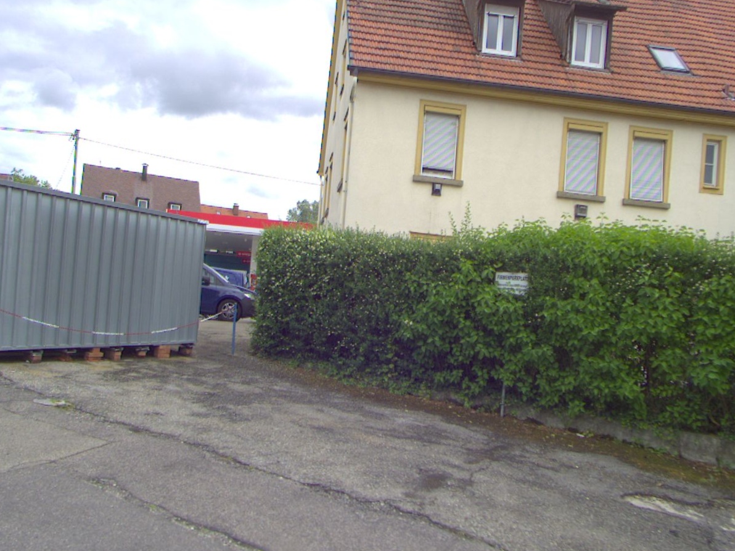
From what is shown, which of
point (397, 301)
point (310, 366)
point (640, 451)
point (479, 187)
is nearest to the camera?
point (640, 451)

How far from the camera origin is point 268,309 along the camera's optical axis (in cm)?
1102

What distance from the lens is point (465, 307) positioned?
8804mm

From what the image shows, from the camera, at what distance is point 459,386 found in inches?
353

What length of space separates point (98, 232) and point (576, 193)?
1133cm

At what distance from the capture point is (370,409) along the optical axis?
26.0 feet

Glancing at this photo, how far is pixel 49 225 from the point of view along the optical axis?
7817 mm

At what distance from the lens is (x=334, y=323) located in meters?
10.1

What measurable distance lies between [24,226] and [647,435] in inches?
320

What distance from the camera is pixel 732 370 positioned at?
697cm

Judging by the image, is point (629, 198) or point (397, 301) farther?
point (629, 198)

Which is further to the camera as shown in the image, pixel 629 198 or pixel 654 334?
pixel 629 198

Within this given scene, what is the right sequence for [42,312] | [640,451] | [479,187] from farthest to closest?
[479,187]
[42,312]
[640,451]

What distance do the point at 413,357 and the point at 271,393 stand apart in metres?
2.44

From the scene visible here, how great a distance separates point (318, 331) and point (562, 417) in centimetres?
420

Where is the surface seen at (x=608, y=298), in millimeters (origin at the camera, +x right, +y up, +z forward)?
(2983, -285, 7722)

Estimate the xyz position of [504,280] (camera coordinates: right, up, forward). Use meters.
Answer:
(1.91, -0.07, 8.64)

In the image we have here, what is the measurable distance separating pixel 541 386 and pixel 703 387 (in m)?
1.92

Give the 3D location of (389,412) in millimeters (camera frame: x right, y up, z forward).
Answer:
(278, -1707, 7825)

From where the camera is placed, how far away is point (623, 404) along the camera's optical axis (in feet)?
25.5

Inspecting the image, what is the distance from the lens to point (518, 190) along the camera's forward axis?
15.1 m

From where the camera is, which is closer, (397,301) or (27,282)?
(27,282)

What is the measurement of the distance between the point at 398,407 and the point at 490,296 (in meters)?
1.92
